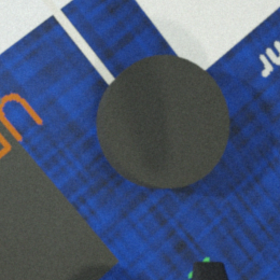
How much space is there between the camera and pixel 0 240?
0.164m

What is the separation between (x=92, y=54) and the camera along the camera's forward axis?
0.181m

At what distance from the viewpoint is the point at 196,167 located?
17.6 centimetres

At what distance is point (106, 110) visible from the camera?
6.63 inches

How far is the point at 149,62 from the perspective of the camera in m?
0.175

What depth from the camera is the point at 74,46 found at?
179 millimetres

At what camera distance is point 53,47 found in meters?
0.177

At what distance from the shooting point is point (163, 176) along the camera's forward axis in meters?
0.172

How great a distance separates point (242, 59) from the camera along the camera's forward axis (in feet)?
0.652
